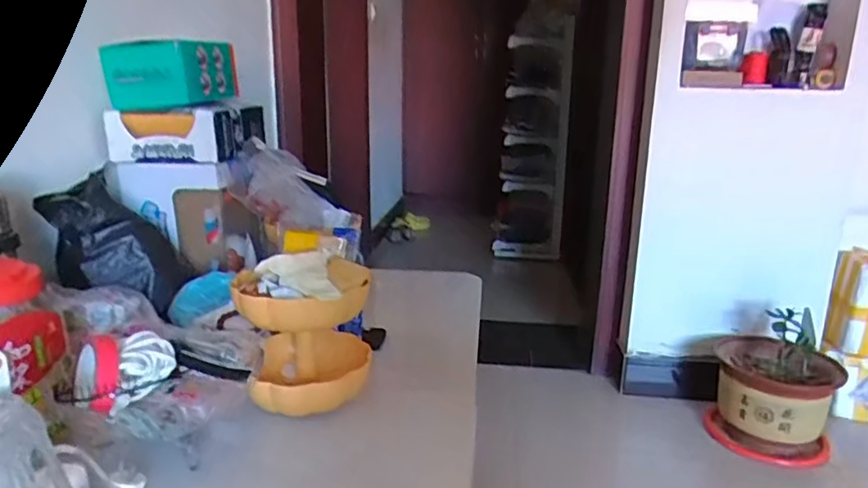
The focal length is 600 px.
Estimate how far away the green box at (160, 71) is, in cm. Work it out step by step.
Endpoints: (104, 80), (235, 64)
Actual span ≈ 26.3 cm
Apparent span = √((235 - 104)² + (80 - 64)²) = 132 px
Depth = focal length · actual span / apparent span = 600 · 26.3 / 132 = 119.5 cm
